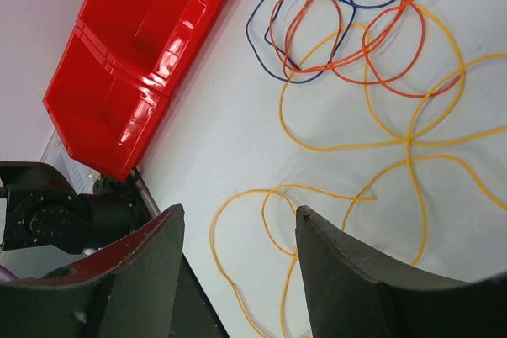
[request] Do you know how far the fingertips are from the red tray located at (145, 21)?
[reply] about 41 centimetres
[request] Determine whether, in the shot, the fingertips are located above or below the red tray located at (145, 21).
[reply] below
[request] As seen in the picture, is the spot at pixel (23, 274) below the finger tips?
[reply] yes
